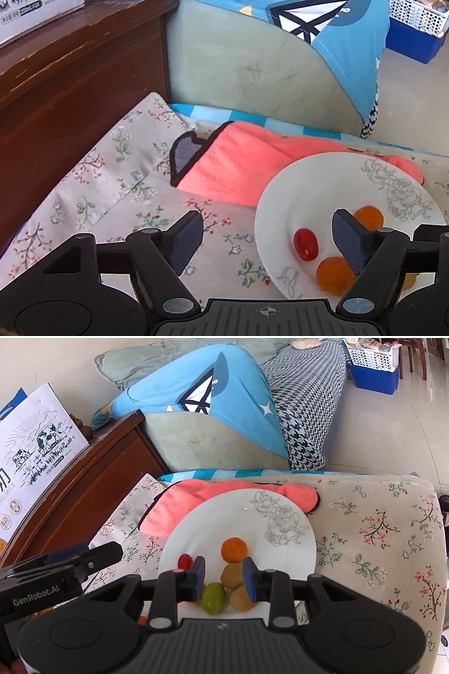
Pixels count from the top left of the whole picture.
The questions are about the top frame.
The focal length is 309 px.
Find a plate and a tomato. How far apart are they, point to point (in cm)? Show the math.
Plate: at (302, 191), depth: about 31.3 cm
Tomato: at (306, 242), depth: about 25.5 cm
Difference in the image plane: about 3.7 cm
Depth difference = 31.3 - 25.5 = 5.8 cm
Straight-line distance = sqrt(difference in the image plane^2 + depth difference^2) = sqrt(3.7^2 + 5.8^2) = 6.9 cm
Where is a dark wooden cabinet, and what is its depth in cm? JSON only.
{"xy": [22, 88], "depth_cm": 19.3}
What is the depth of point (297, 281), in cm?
23.6
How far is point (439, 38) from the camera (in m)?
1.451
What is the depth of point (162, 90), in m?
0.457
